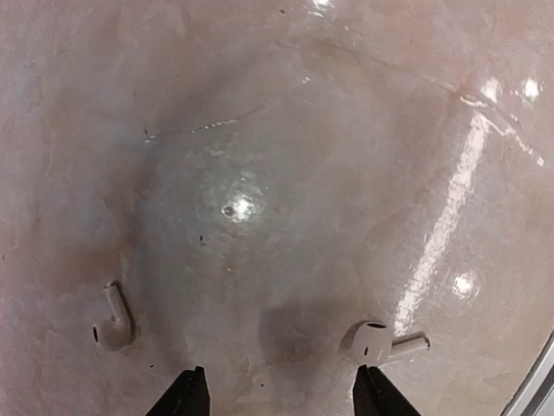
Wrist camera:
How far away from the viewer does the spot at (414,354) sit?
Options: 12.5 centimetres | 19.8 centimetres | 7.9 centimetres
12.5 centimetres
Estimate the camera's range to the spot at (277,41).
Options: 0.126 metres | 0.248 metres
0.126 metres
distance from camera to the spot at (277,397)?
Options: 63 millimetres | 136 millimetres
136 millimetres
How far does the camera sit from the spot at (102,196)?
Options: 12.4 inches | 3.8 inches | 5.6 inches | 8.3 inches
5.6 inches
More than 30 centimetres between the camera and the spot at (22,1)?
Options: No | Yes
No
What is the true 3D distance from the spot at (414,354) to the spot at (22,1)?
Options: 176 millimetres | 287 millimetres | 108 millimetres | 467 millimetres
287 millimetres
